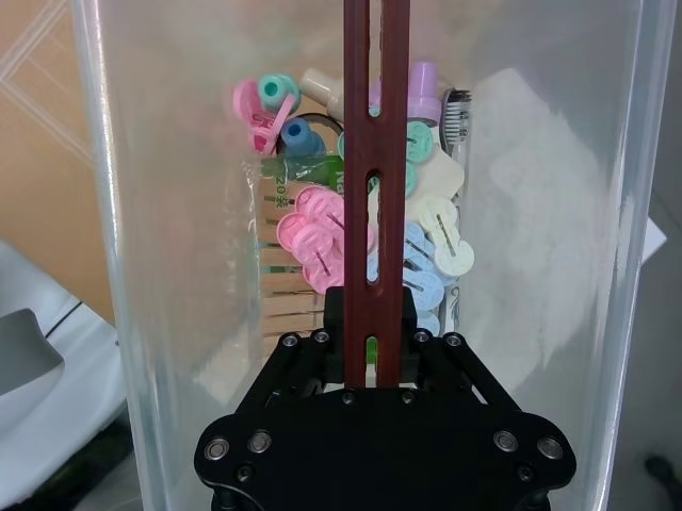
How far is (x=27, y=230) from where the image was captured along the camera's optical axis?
1.565ft

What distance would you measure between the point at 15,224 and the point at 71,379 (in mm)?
343

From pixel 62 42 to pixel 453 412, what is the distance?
1.760 ft

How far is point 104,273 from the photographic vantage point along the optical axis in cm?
49.4

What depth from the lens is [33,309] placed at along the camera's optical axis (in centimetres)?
61.6

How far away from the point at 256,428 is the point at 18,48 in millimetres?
527

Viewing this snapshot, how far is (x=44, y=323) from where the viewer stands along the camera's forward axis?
62.5 centimetres

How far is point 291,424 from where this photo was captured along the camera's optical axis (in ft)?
0.38

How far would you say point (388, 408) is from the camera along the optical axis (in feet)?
0.39

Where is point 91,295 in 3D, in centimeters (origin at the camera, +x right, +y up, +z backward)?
(-29.7, -4.8, -49.8)

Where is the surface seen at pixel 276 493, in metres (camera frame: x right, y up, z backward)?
(-0.015, -0.055, -0.097)

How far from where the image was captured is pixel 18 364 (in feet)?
1.50

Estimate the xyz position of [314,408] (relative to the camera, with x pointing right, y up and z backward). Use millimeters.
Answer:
(-7, -44, -119)

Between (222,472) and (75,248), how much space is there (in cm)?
48.0

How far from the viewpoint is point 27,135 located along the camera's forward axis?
0.46 m

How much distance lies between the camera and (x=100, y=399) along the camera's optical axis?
0.77m

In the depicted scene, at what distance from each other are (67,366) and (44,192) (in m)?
0.32
